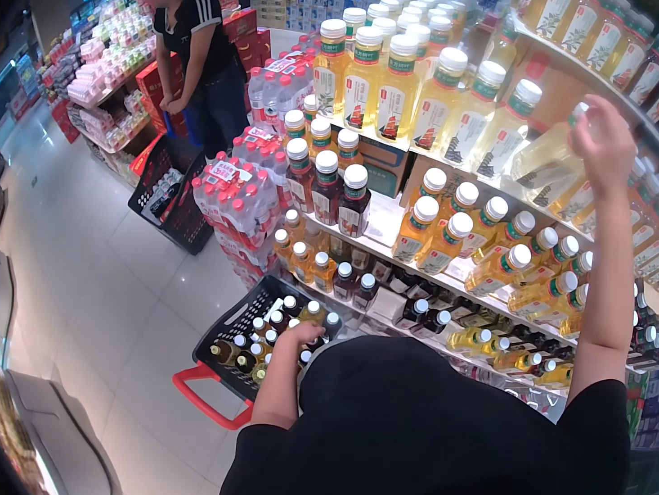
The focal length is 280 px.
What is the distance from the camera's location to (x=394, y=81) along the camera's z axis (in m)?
0.374

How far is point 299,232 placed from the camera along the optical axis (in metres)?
0.906

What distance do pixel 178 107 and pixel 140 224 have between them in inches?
34.86

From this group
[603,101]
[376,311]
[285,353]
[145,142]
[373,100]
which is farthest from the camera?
[145,142]

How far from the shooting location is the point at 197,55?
2.747ft

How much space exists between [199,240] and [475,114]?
153.1 cm

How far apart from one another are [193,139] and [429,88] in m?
1.183

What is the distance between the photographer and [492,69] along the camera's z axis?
0.285m

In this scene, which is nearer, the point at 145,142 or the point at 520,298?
the point at 520,298

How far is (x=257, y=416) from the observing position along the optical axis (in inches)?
15.50

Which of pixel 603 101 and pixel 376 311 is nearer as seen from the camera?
pixel 603 101

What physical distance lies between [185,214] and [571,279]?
5.168ft

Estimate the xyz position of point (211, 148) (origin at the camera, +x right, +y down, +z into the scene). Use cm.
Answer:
(-60.9, -48.6, 123.9)

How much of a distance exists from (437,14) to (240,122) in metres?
1.127

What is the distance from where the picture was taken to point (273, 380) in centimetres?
45.4

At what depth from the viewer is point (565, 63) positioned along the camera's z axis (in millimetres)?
296

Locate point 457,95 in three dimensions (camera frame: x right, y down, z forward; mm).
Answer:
(188, -237, 346)

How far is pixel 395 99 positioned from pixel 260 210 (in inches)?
21.19

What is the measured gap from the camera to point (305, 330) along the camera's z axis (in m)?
0.598

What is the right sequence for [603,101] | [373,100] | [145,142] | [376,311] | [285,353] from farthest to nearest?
[145,142] → [376,311] → [285,353] → [373,100] → [603,101]

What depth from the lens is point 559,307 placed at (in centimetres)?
43.0

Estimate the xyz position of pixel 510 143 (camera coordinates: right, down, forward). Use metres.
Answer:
(0.280, -0.168, 0.346)

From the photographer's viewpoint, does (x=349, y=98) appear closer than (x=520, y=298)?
Yes
